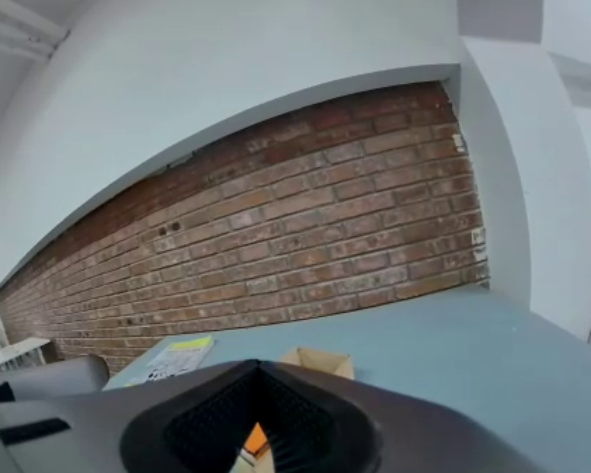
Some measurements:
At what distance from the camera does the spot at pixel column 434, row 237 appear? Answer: That's 639 mm.
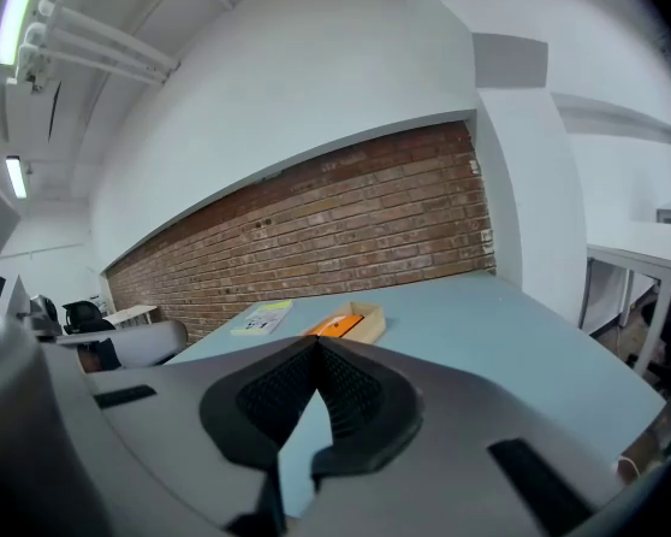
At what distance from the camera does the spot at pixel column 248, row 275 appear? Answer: That's 1030 mm.
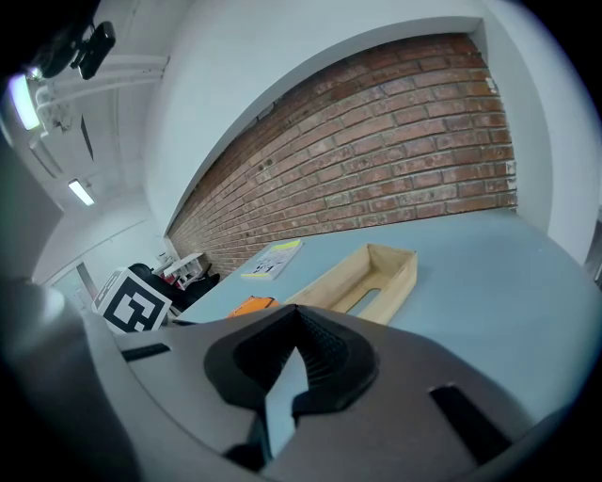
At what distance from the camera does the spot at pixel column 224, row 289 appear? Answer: That's 539 mm.
